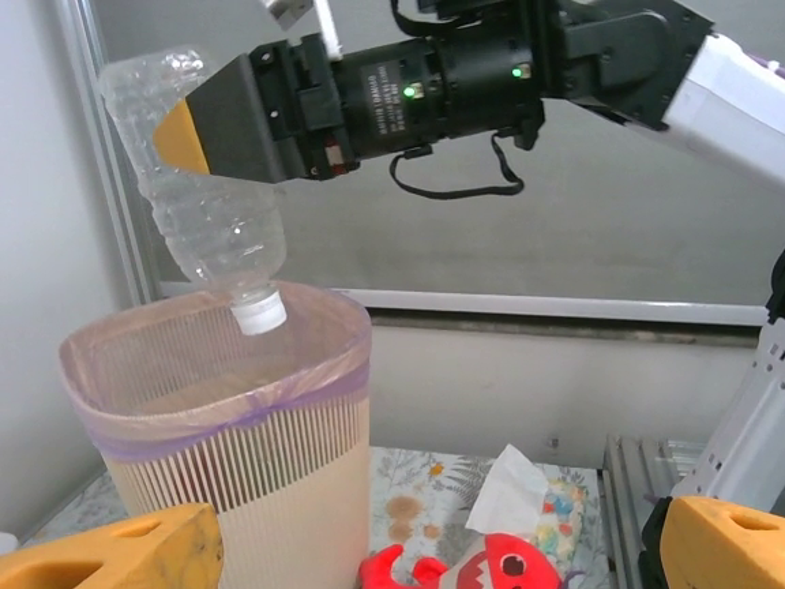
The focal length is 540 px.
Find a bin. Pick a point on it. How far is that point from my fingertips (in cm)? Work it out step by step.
Where the fingertips would meet: pixel (441, 527), depth ≈ 9.3 cm
Bin: pixel (259, 449), depth ≈ 41.9 cm
Forward = object depth − fingertip depth = 41.9 − 9.3 = 32.6 cm
Right of the fingertips ≈ -13.6 cm
Down from the fingertips ≈ 6.1 cm
Distance = √(forward² + right² + down²) = √(32.6² + (-13.6)² + 6.1²) = 35.8 cm
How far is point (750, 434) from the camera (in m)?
0.401
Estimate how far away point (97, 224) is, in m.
0.813
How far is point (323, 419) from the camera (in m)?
0.455
